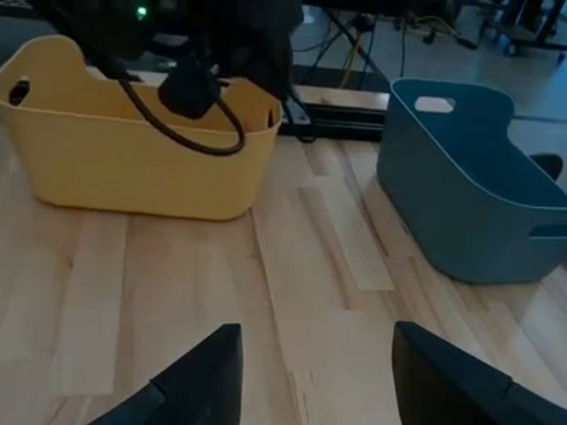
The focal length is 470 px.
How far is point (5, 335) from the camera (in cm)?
37.4
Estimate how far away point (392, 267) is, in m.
0.508
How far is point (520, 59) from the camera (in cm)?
413.6
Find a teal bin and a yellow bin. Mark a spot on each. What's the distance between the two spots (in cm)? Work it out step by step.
Teal bin: at (495, 223), depth ≈ 43.7 cm
Yellow bin: at (101, 162), depth ≈ 45.6 cm
Offset across the image ≈ 38.2 cm
Depth offset = 45.6 − 43.7 = 1.9 cm
Straight-line distance = √(offset across the image² + depth offset²) = √(38.2² + 1.9²) = 38.2 cm
